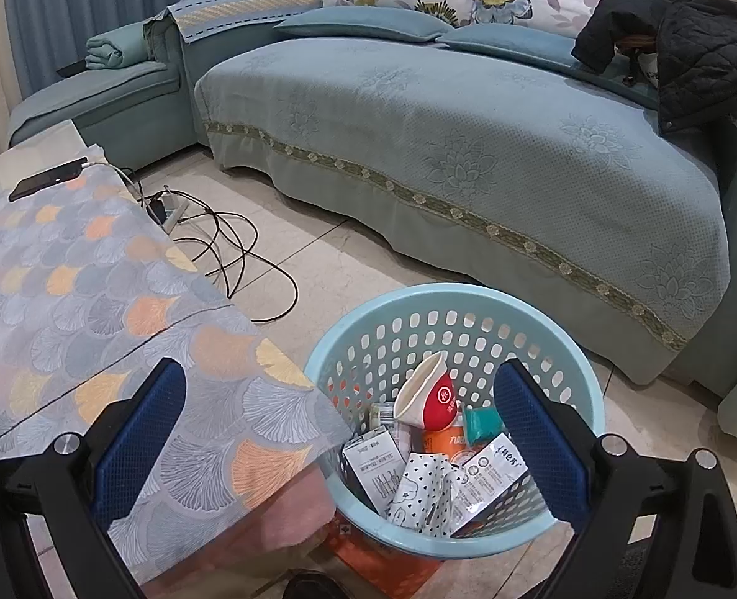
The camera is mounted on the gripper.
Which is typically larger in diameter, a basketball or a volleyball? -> A basketball
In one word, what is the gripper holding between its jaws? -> Nothing
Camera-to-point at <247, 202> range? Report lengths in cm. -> 112.7
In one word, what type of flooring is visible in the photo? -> Tile
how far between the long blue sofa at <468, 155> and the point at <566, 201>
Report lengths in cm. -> 19.6
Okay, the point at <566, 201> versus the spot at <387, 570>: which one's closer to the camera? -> spot at <387, 570>
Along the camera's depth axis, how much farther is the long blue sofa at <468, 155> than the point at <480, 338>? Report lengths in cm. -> 21.9
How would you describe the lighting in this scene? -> Fairly even indoor lighting
